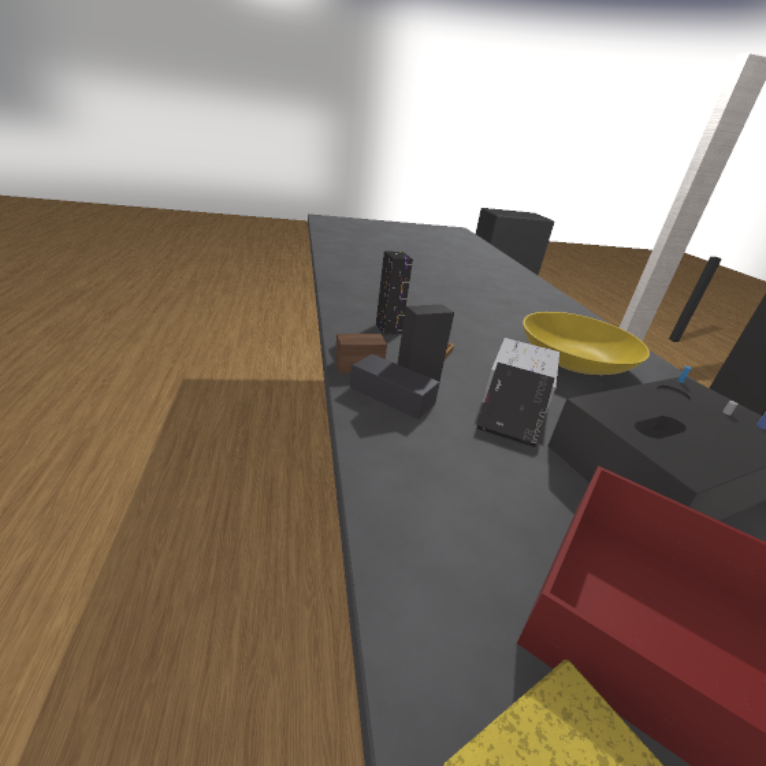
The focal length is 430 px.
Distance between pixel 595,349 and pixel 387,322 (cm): 33.5
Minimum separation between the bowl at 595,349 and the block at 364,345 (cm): 21.9
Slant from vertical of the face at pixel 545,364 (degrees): 90
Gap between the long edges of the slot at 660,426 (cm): 2.6
